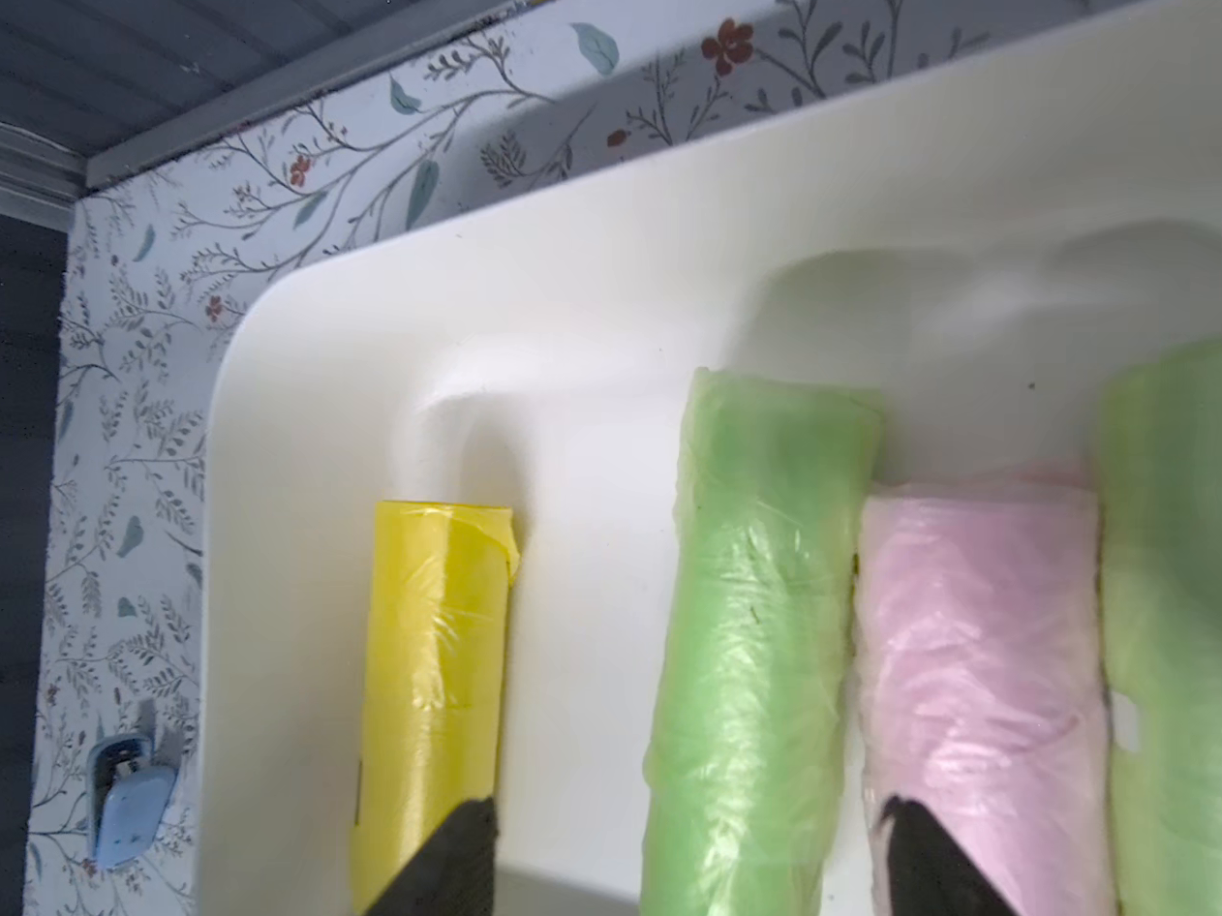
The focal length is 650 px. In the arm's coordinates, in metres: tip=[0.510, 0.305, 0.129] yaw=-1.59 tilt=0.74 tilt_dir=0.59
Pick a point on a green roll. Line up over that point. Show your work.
Green roll: pixel (751, 663)
Spot straight below the gripper: (819, 743)
Error right in the picture: about -0.013 m
Error up in the picture: about 0.017 m
Picture right, in the arm's axes = (cos(yaw), sin(yaw)) = (cos(-1.59), sin(-1.59)) = (-0.019, -1.000)
Picture up, in the arm's axes = (-sin(yaw), cos(yaw)) = (1.000, -0.019)
Move = error right * picture right + error up * picture up = -0.013 * (-0.019, -1.000) + 0.017 * (1.000, -0.019) = (0.017, 0.013) m
Goal = tip + move = (0.510, 0.305) + (0.017, 0.013) = (0.527, 0.318) m
Length of the move = sqrt(0.017^2 + 0.013^2) = 0.021 m
Lined up already (within 0.02 m)? 0.021 >= 0.02, so no
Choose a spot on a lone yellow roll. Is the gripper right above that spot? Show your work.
Lone yellow roll: pixel (434, 652)
Spot straight below the gripper: (819, 743)
Error right in the picture: about -0.129 m
Error up in the picture: about 0.010 m
Picture right, in the arm's axes = (cos(yaw), sin(yaw)) = (cos(-1.59), sin(-1.59)) = (-0.019, -1.000)
Picture up, in the arm's axes = (-sin(yaw), cos(yaw)) = (1.000, -0.019)
Move = error right * picture right + error up * picture up = -0.129 * (-0.019, -1.000) + 0.010 * (1.000, -0.019) = (0.012, 0.129) m
Goal = tip + move = (0.510, 0.305) + (0.012, 0.129) = (0.522, 0.434) m
Length of the move = sqrt(0.012^2 + 0.129^2) = 0.130 m
Lined up (within 0.02 m)? 0.130 >= 0.02, so no
